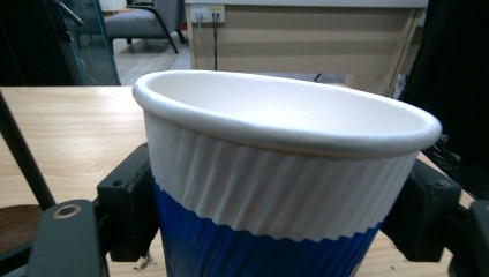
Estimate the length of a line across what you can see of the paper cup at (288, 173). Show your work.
Actual span ≈ 6.2 cm
Opposite edges: (152, 173), (408, 173)
Span in pixels = 408 − 152 = 256 px
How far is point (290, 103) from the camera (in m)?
0.116
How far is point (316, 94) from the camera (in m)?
0.114
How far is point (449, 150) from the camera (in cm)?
112.2
